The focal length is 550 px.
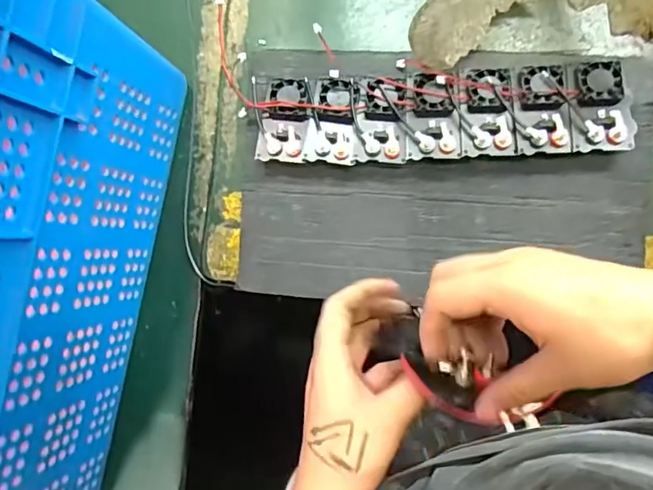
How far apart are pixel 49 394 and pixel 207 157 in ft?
0.915

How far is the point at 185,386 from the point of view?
23.76 inches

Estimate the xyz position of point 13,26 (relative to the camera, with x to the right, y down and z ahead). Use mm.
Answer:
(-188, -131, 329)

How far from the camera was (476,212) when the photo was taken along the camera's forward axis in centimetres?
55.0

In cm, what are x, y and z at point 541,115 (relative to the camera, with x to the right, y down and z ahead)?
(20.4, -12.3, 51.9)

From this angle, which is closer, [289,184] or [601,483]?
[601,483]

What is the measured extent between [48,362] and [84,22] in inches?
10.75

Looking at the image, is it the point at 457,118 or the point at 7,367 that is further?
the point at 457,118

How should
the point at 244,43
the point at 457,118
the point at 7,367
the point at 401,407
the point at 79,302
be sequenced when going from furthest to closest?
the point at 244,43, the point at 457,118, the point at 79,302, the point at 7,367, the point at 401,407

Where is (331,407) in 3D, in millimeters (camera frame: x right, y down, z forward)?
(3, 101, 340)

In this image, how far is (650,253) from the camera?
52.7 cm

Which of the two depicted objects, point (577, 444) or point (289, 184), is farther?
point (289, 184)

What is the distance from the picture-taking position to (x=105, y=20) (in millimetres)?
425

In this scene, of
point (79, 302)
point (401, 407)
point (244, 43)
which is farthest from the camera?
point (244, 43)

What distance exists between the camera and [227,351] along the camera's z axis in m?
1.221

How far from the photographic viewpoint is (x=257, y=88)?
57.1cm

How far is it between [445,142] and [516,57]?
11.2 centimetres

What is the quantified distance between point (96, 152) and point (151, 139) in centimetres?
9.2

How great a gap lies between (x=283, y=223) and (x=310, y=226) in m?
0.030

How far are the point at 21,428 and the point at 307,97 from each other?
394 millimetres

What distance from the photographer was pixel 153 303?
0.608 metres

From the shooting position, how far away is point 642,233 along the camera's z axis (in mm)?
532

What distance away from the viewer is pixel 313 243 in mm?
578
